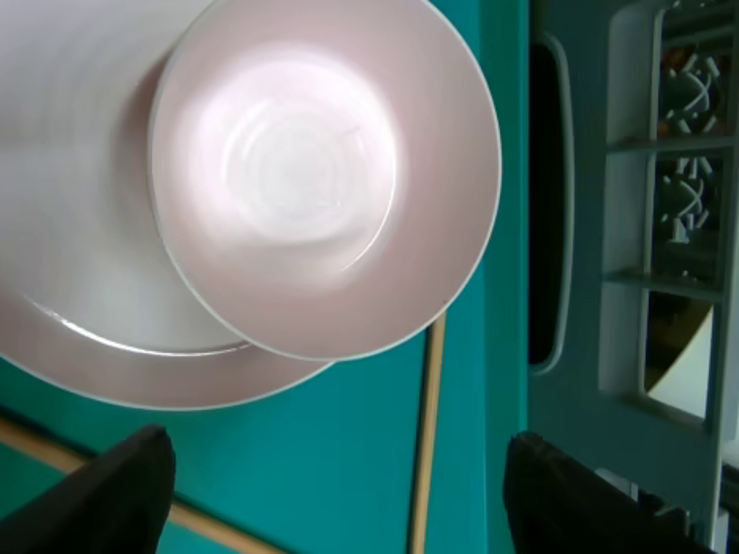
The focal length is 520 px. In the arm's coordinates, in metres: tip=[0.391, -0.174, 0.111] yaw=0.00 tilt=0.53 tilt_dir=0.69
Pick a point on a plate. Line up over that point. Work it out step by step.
Plate: pixel (3, 72)
Where the gripper would land: (216, 322)
Gap right in the picture ≈ -0.064 m
Gap up in the picture ≈ 0.085 m
Picture right, in the arm's axes = (cos(yaw), sin(yaw)) = (cos(0.00), sin(0.00)) = (1.000, 0.000)
Picture up, in the arm's axes = (-sin(yaw), cos(yaw)) = (0.000, 1.000)
Move = gap right × picture right + gap up × picture up = -0.064 × (1.000, 0.000) + 0.085 × (0.000, 1.000) = (-0.064, 0.085) m
New position = tip + move = (0.391, -0.174) + (-0.064, 0.085) = (0.327, -0.089) m
Length of the move = √((-0.064)² + 0.085²) = 0.106 m
Lined up before the move (within 0.02 m)? 0.106 ≥ 0.02, so no
